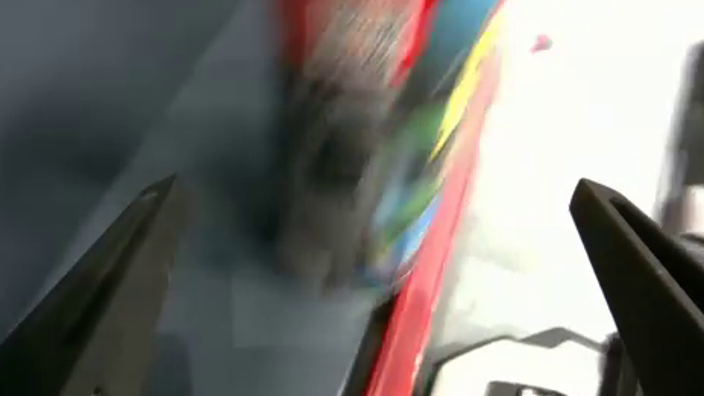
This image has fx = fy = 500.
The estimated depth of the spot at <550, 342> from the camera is 1005 mm.
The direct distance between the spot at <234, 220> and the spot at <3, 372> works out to 169 mm.
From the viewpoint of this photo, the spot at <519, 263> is 1261 mm away.
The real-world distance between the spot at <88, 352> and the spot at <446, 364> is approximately 931 mm.
